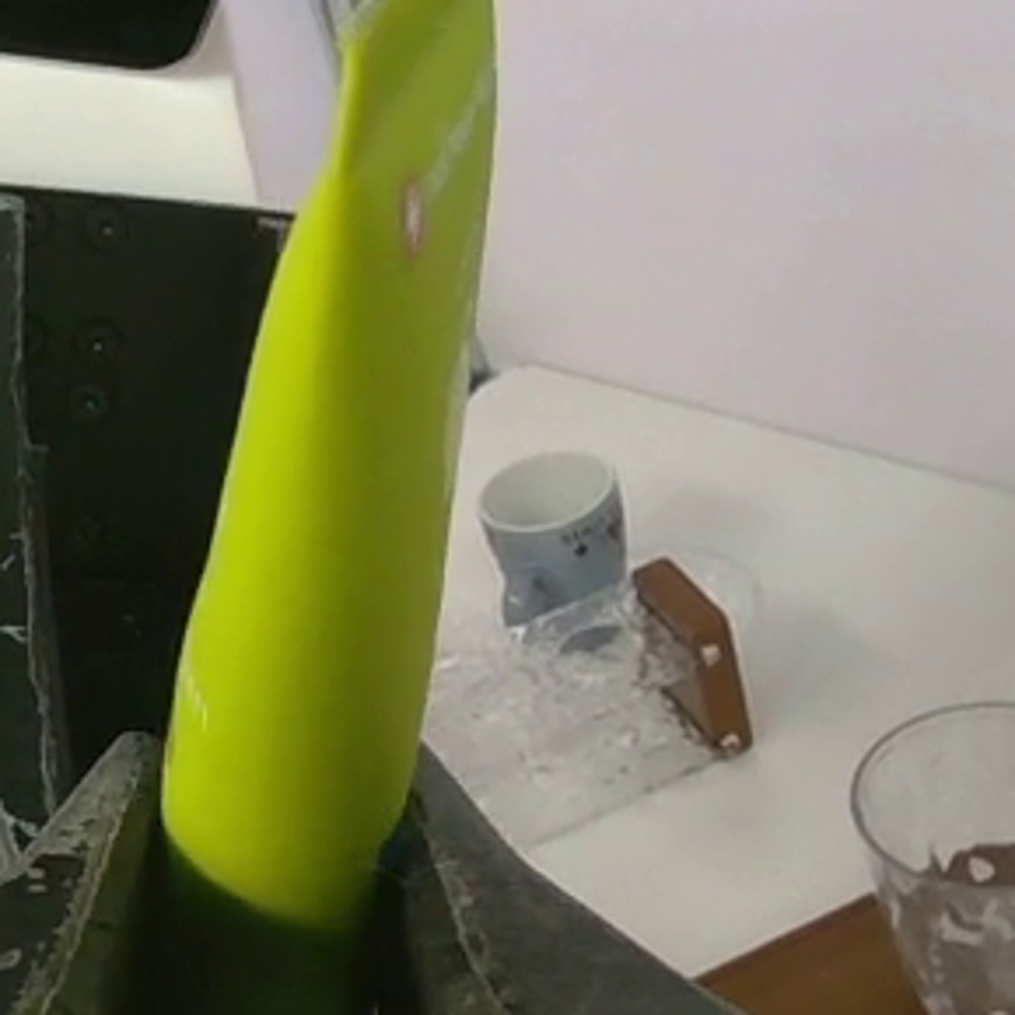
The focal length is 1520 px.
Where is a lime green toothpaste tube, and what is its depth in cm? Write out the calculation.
Location: (292, 747)
Edge pixels: (192, 608), (431, 641)
Span in pixels = sqrt((431 - 192)^2 + (641 - 608)^2) = 241 px
True span ≈ 1.8 cm
Distance from the camera = focal length * true span / span in pixels = 1520 * 1.8 / 241 = 11.4 cm
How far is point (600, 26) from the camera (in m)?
0.82
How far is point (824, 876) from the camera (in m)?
0.61
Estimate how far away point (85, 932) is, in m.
0.10
